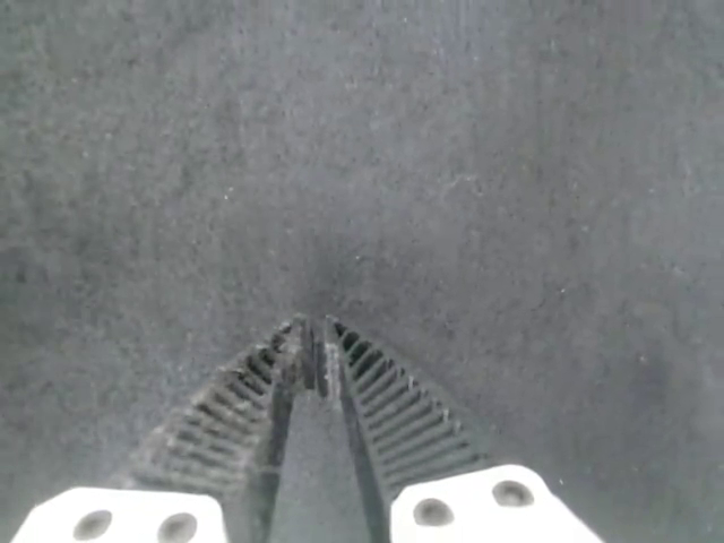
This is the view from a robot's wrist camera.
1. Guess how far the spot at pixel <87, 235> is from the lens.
126mm, roughly.
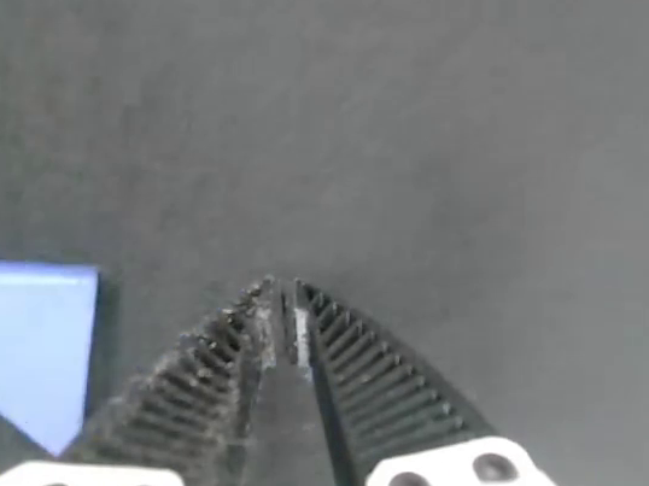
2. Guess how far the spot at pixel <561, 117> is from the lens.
174mm, roughly.
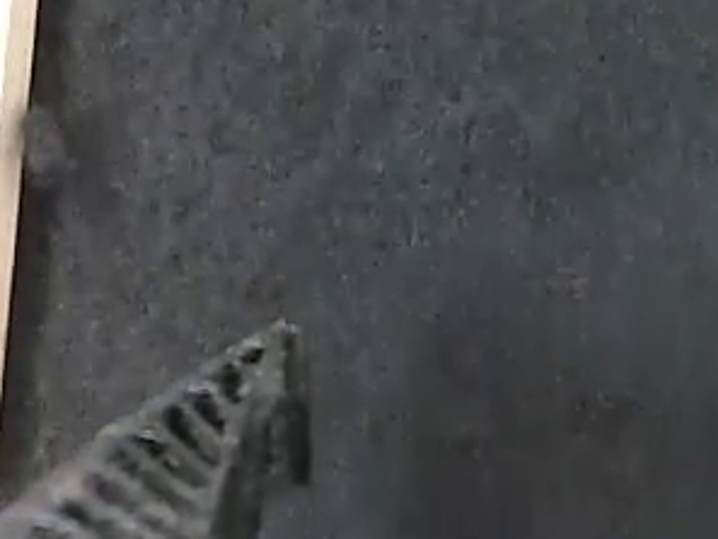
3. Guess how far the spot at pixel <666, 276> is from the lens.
147mm, roughly.
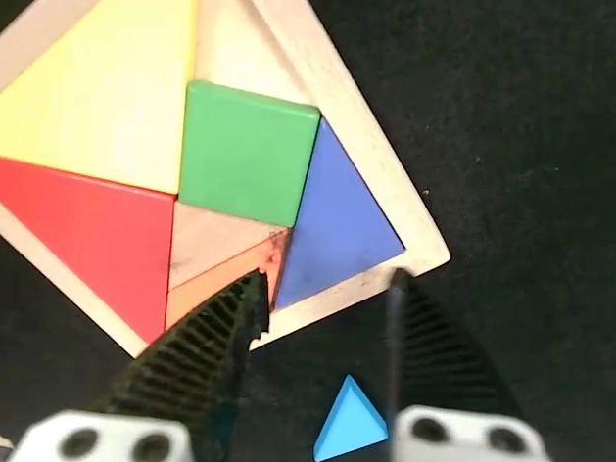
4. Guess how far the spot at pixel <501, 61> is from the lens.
124mm, roughly.
